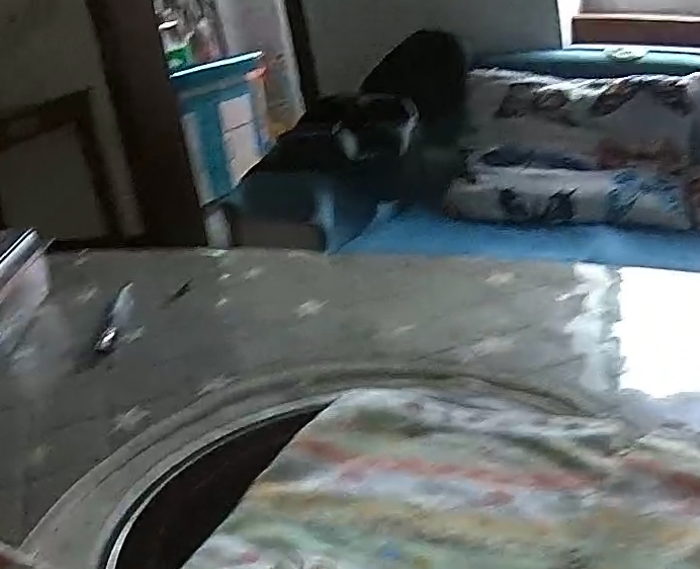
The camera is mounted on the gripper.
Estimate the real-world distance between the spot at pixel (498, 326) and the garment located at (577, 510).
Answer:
approximately 7.9 inches
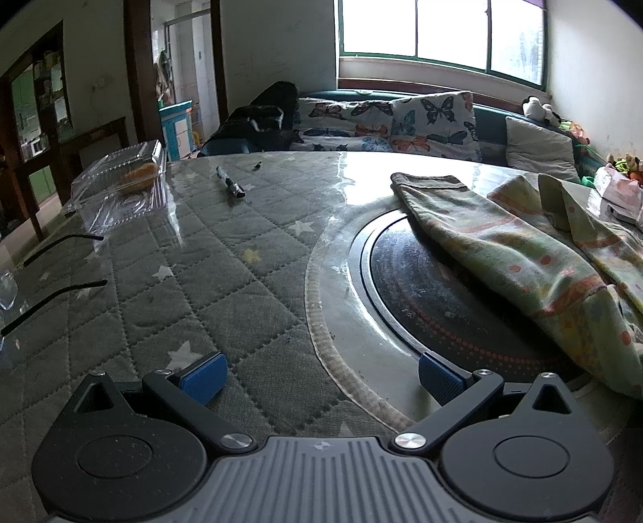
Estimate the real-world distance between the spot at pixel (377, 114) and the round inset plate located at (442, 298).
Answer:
approximately 67.9 inches
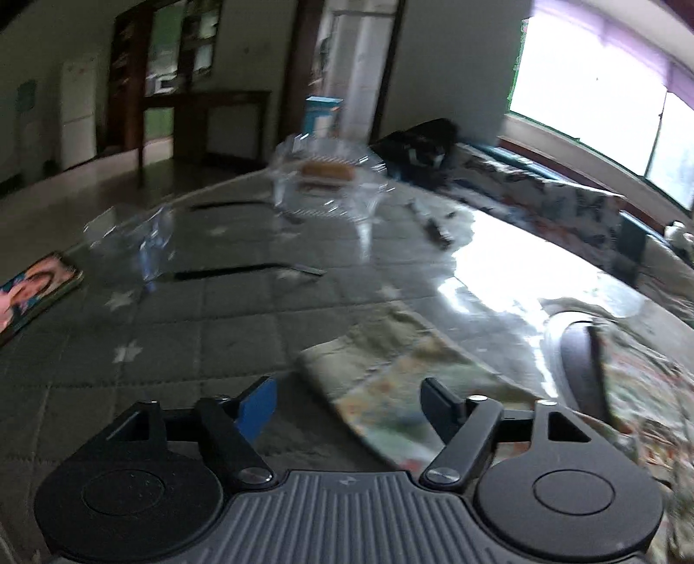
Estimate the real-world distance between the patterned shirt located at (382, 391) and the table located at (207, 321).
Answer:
approximately 5.0 inches
